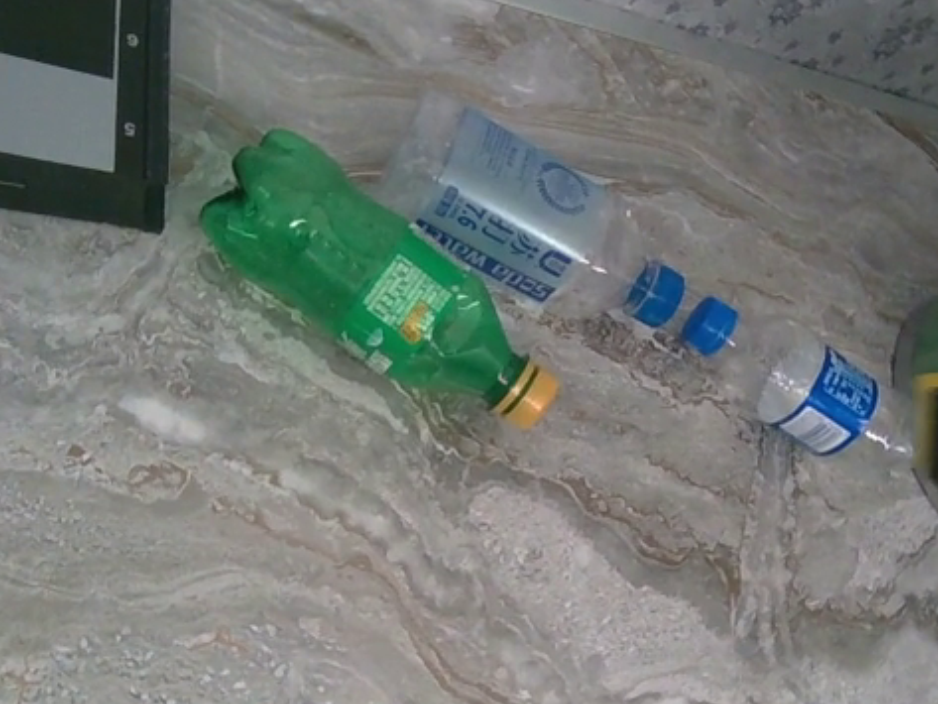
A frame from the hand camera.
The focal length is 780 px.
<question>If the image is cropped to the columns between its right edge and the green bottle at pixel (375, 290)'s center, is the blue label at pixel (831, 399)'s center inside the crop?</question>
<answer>yes</answer>
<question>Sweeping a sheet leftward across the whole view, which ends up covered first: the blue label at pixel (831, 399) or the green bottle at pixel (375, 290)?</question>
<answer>the blue label</answer>
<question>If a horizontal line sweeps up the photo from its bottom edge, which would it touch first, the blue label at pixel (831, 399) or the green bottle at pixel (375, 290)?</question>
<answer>the blue label</answer>
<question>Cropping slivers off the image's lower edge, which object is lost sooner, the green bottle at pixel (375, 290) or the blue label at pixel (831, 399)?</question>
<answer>the blue label</answer>
